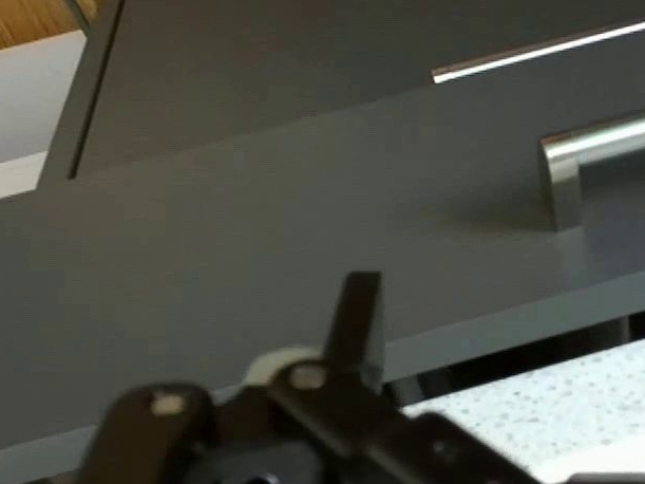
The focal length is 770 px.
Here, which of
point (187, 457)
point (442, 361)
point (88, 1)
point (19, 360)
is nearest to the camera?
point (187, 457)

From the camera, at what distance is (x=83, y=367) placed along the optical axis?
295 millimetres

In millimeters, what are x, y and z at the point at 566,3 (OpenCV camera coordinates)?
(169, -166, 516)

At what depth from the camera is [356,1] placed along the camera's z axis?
60.0 centimetres

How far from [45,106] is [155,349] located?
2.452 ft

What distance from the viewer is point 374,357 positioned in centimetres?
14.0

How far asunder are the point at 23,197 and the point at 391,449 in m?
0.335

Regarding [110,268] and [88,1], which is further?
[88,1]

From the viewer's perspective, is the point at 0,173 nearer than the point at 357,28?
No

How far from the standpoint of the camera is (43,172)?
49.2cm

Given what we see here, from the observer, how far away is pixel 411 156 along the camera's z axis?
336mm

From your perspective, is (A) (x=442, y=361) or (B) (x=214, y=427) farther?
(A) (x=442, y=361)

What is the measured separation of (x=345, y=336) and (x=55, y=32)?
3.503 ft

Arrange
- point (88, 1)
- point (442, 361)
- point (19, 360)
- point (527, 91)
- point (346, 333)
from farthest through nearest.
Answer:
point (88, 1), point (527, 91), point (19, 360), point (442, 361), point (346, 333)

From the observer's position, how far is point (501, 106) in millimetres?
344

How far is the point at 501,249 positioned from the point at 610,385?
0.062 m

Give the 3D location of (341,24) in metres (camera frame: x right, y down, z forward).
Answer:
(0.015, -0.161, 0.574)

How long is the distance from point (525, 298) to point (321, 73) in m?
0.302

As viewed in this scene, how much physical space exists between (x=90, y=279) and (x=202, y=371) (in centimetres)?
8.0

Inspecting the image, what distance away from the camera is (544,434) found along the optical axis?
24.9 centimetres

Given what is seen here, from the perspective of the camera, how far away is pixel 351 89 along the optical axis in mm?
499

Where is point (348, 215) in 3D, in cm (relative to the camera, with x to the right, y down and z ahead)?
(1.1, -1.1, 32.0)

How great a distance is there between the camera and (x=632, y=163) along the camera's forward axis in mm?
296
